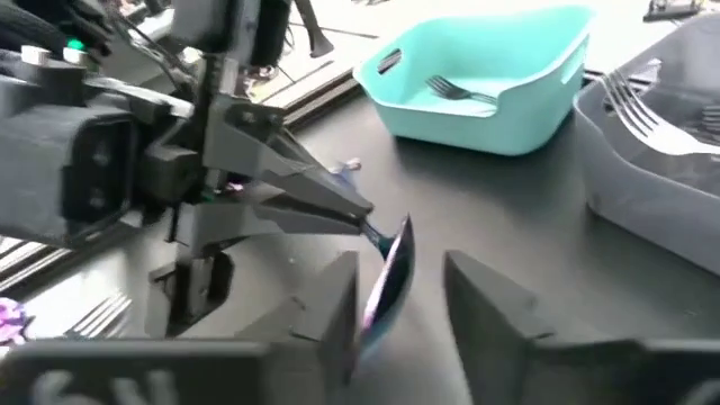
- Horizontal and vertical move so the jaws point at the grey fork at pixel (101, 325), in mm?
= left by 263 and down by 174
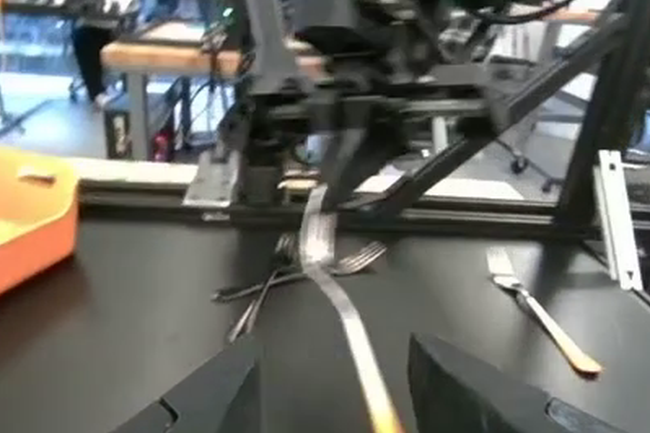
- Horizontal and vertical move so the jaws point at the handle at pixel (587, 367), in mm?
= right by 212 and down by 149
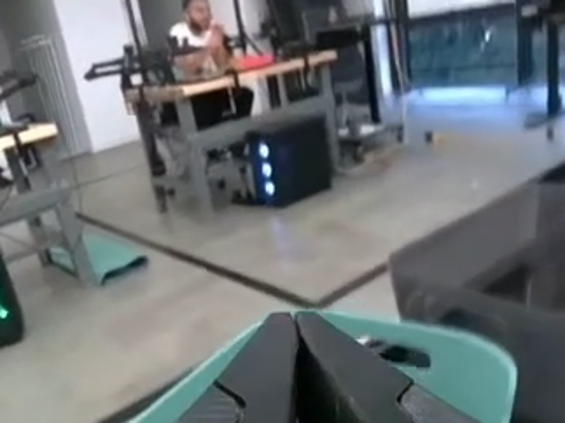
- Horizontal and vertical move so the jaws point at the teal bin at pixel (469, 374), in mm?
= right by 105 and down by 106
